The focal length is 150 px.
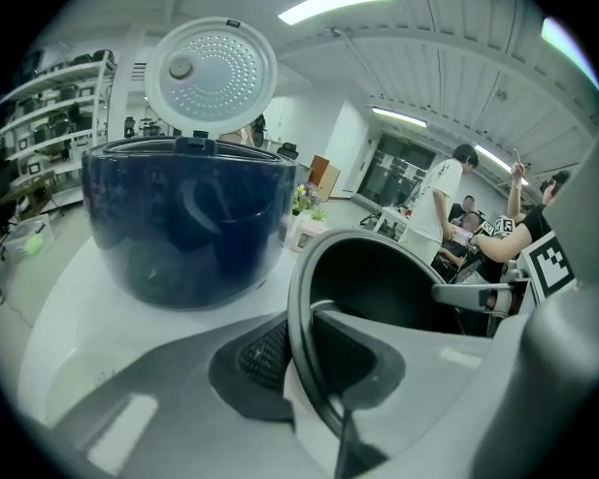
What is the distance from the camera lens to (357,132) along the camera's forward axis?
3.11 meters

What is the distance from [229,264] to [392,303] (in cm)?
20.6

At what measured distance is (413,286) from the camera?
0.16 m

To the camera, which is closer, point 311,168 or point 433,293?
point 433,293

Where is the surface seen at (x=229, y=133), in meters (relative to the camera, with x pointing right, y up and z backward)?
(-0.148, 0.225, -0.254)

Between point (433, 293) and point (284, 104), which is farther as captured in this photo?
point (284, 104)

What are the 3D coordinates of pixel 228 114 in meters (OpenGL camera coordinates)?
(-0.149, 0.263, -0.236)

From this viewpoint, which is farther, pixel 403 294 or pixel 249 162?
pixel 403 294

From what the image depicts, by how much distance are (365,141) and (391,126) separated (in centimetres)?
92.0

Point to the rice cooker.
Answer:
(187,221)

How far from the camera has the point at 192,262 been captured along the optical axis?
105 millimetres

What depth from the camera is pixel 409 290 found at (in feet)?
0.53

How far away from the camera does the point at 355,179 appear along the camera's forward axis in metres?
4.48

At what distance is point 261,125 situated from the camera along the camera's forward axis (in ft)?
9.10

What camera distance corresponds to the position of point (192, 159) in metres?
0.07

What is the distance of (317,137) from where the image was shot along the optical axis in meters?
2.90

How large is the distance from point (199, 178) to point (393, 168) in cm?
539.7

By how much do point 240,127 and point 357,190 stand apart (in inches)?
213.14
